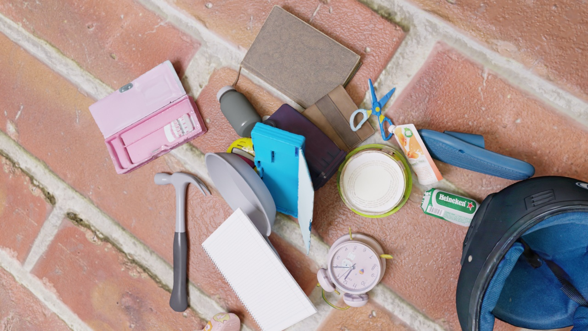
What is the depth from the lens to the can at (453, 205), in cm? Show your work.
Opposite edges: (422, 197), (475, 214)
Actual size parallel to the image plane ≈ 10.2 cm
Apparent size = √((475 - 422)² + (214 - 197)²) = 56 px
Focal length ≈ 420 px
Distance from the camera = focal length × actual size / apparent size = 420 × 10.2 / 56 = 76.5 cm
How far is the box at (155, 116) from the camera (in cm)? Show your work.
Opposite edges: (104, 142), (191, 96)
Actual size parallel to the image plane ≈ 21.7 cm
Apparent size = √((191 - 104)² + (142 - 96)²) = 98 px
Distance from the camera = focal length × actual size / apparent size = 420 × 21.7 / 98 = 93.0 cm
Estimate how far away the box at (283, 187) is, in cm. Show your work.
Opposite edges: (285, 130), (307, 253)
Actual size parallel to the image plane ≈ 22.8 cm
Apparent size = √((307 - 285)² + (253 - 130)²) = 125 px
Distance from the camera = focal length × actual size / apparent size = 420 × 22.8 / 125 = 76.6 cm
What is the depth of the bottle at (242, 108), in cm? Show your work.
Opposite edges: (218, 90), (250, 135)
Actual size parallel to the image plane ≈ 11.4 cm
Apparent size = √((250 - 218)² + (135 - 90)²) = 55 px
Distance from the camera = focal length × actual size / apparent size = 420 × 11.4 / 55 = 87.1 cm
